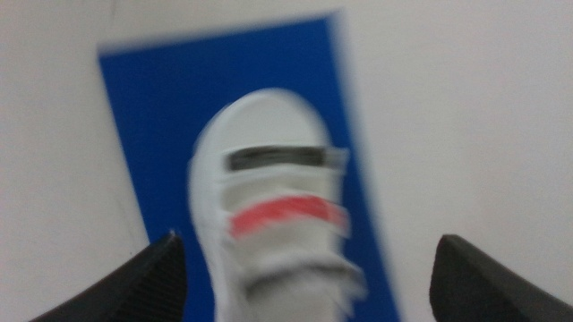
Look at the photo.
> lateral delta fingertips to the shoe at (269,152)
Left: 1.3 cm.
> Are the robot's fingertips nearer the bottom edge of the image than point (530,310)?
No.
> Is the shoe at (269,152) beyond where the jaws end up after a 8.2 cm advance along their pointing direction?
No.
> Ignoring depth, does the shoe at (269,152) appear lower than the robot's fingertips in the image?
No.
